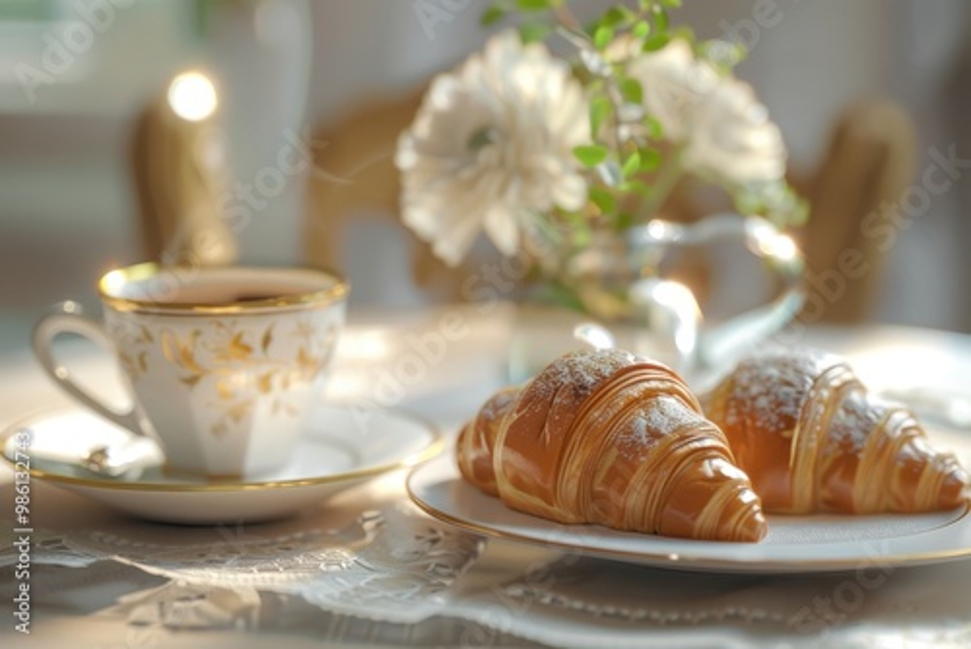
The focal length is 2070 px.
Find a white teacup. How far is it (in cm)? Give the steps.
Position in the image: (212, 358)
Edges: (33, 346), (329, 362)
Span in the image = sqrt((329 - 33)**2 + (362 - 346)**2) = 296 px
Actual span ~ 11.1 cm
Distance from the camera = focal length * actual span / span in the image = 2070 * 11.1 / 296 = 77.6 cm
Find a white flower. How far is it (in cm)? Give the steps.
Position in the image: (494, 148)
Edges: (432, 241), (554, 59)
Span in the image = sqrt((554 - 432)**2 + (241 - 59)**2) = 219 px
Actual span ~ 9.3 cm
Distance from the camera = focal length * actual span / span in the image = 2070 * 9.3 / 219 = 87.9 cm
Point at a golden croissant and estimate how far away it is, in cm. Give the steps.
Position in the image: (608, 451)
Edges: (472, 420), (756, 498)
Span in the image = sqrt((756 - 472)**2 + (498 - 420)**2) = 295 px
Actual span ~ 10.0 cm
Distance from the camera = focal length * actual span / span in the image = 2070 * 10.0 / 295 = 70.2 cm
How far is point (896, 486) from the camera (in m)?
0.72
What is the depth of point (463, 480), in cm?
75.5
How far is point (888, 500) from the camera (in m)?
0.72
